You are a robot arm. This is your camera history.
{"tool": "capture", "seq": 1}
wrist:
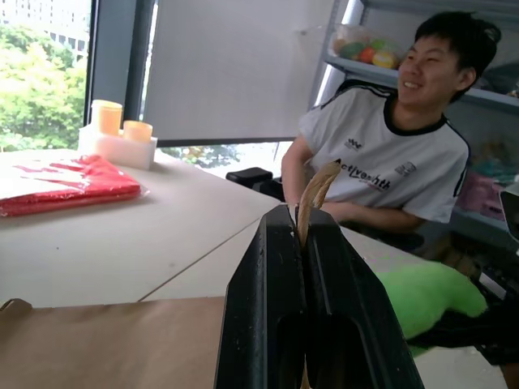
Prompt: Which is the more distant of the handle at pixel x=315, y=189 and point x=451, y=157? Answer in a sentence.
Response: Between the handle at pixel x=315, y=189 and point x=451, y=157, the more distant from the lens is point x=451, y=157.

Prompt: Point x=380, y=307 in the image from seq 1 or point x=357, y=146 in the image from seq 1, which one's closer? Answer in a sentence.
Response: Of point x=357, y=146 in the image from seq 1 and point x=380, y=307 in the image from seq 1, the one in front from the camera's view is point x=380, y=307 in the image from seq 1.

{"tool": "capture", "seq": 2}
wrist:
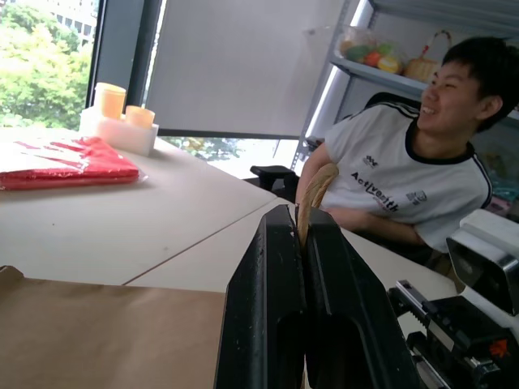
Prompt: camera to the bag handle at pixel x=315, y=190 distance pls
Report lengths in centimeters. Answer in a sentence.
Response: The bag handle at pixel x=315, y=190 has a depth from the camera of 7.9 centimetres.

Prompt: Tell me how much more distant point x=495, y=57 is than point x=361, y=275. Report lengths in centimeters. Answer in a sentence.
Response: The additional distance from the camera to point x=495, y=57, beyond point x=361, y=275, is 64.7 centimetres.

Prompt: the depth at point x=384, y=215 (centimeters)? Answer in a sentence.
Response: The photo places point x=384, y=215 at a depth of 87.4 centimetres.

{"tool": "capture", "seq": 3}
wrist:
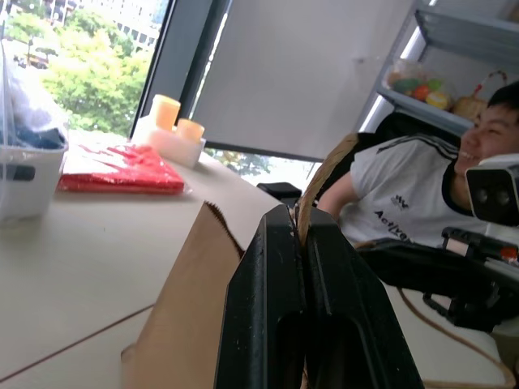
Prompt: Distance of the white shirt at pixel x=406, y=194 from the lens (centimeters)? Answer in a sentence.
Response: From the viewpoint of this photo, the white shirt at pixel x=406, y=194 is 86.2 centimetres away.

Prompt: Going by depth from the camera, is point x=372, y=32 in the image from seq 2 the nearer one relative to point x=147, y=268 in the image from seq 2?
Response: no

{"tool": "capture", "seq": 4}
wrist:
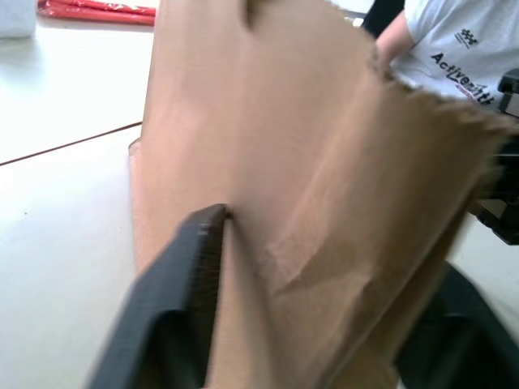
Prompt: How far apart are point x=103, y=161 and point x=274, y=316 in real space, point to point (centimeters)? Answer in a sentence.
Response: Measured in 3D, the distance from point x=103, y=161 to point x=274, y=316 is 19.0 centimetres.

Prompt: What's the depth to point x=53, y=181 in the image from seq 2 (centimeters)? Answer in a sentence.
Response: Looking through the camera, point x=53, y=181 in the image from seq 2 is about 44.3 centimetres away.

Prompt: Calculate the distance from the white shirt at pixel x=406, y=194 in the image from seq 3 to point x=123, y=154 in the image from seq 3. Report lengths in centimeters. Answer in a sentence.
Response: distance from the white shirt at pixel x=406, y=194 in the image from seq 3 to point x=123, y=154 in the image from seq 3 is roughly 70.8 centimetres

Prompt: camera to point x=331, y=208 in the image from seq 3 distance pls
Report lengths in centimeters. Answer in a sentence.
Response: The distance from the camera to point x=331, y=208 in the image from seq 3 comes out to 94.4 centimetres.

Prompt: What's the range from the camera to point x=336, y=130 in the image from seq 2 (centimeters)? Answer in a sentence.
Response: Point x=336, y=130 in the image from seq 2 is at a depth of 92.3 centimetres.

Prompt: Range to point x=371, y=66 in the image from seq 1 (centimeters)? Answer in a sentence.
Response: Relative to the camera, point x=371, y=66 in the image from seq 1 sits at a depth of 125.1 centimetres.

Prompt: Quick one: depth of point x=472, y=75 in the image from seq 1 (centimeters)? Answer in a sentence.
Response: The depth of point x=472, y=75 in the image from seq 1 is 79.5 centimetres.

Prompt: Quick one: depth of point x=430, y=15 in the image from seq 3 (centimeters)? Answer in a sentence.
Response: Along the camera's viewing axis, point x=430, y=15 in the image from seq 3 is 119.7 centimetres out.

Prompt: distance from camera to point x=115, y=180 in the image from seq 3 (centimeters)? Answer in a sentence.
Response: Along the camera's viewing axis, point x=115, y=180 in the image from seq 3 is 45.9 centimetres out.

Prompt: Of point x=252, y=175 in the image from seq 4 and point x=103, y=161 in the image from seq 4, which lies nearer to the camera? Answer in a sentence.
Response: Of point x=252, y=175 in the image from seq 4 and point x=103, y=161 in the image from seq 4, the lower depth value goes to point x=252, y=175 in the image from seq 4.

